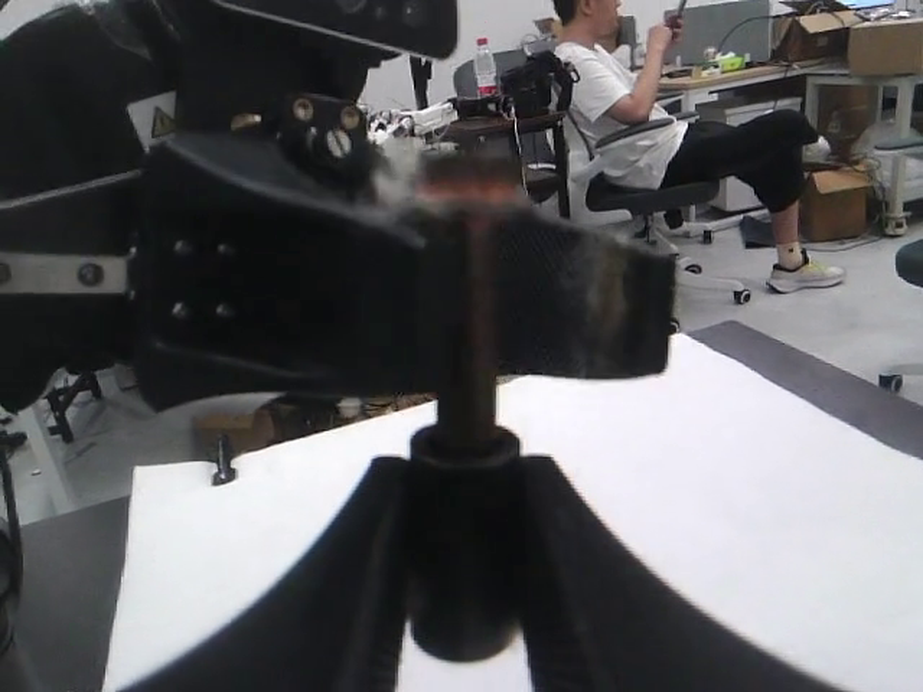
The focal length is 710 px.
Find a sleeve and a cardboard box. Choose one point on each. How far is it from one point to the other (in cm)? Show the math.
Sleeve: at (600, 90), depth: about 226.5 cm
Cardboard box: at (834, 201), depth: about 306.3 cm
Gap in the image plane: about 117.7 cm
Depth gap = 306.3 - 226.5 = 79.8 cm
Straight-line distance = sqrt(gap in the image plane^2 + depth gap^2) = sqrt(117.7^2 + 79.8^2) = 142.2 cm
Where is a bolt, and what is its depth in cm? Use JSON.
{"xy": [91, 274], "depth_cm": 14.7}
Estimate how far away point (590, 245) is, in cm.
11.2
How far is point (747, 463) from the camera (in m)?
0.577
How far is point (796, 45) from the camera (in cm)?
329.9
